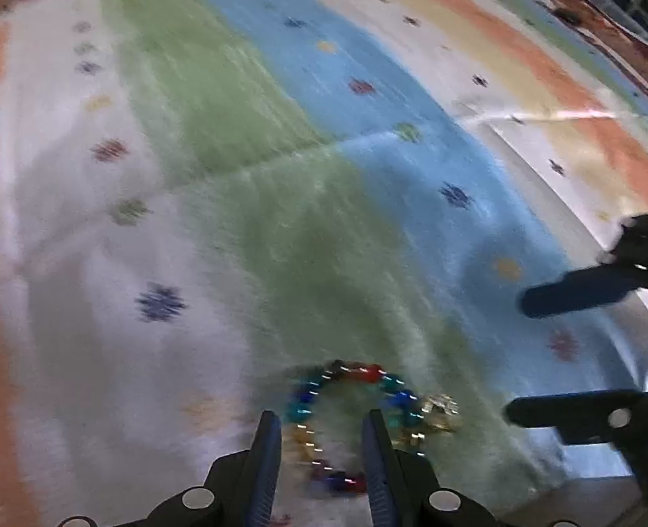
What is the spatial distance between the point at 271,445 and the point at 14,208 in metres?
0.22

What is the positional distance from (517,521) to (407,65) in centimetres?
35.7

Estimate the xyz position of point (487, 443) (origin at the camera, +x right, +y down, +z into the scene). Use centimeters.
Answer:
(8.2, 8.6, 17.4)

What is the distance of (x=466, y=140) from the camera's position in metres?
0.29

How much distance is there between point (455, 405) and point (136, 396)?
0.15 m

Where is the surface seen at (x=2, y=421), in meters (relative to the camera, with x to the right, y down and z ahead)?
(-0.150, 0.066, 0.134)

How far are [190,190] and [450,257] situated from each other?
0.15 m

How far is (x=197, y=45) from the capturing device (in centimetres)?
30.5

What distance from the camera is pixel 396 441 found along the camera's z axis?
0.17m

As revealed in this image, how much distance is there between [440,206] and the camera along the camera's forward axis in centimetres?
25.0

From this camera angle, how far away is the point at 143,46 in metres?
0.30

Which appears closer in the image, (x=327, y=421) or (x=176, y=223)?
(x=327, y=421)

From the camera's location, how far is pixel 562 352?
207mm

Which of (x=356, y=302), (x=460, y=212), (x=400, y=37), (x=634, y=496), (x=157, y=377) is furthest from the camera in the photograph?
(x=400, y=37)

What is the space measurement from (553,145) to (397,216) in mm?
213

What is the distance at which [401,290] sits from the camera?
213 mm

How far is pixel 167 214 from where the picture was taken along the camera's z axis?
20.9 centimetres

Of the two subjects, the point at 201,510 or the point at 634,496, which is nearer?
the point at 201,510

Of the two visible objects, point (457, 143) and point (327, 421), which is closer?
point (327, 421)

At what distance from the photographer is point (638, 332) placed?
0.711 ft

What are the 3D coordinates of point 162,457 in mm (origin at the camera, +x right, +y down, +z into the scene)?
(-68, 79, 145)

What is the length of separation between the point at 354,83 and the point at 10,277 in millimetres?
274

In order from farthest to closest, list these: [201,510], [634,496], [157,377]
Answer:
[157,377] > [634,496] > [201,510]
